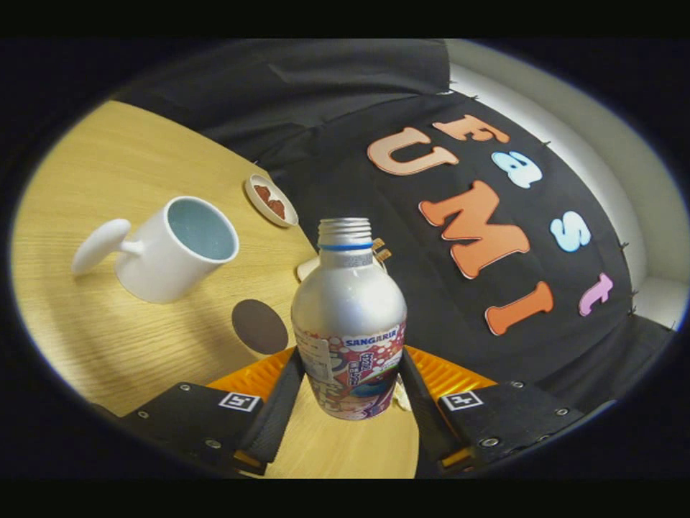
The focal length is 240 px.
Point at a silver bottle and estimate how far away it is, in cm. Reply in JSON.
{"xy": [347, 309], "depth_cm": 10.3}
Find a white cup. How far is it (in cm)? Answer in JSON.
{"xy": [173, 252], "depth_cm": 11.8}
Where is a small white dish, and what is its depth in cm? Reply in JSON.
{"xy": [271, 201], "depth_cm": 53.9}
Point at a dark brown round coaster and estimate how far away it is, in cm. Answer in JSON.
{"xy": [259, 326], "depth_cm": 28.2}
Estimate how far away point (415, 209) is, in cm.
72.5
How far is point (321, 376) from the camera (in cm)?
11.7
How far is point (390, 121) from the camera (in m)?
0.75
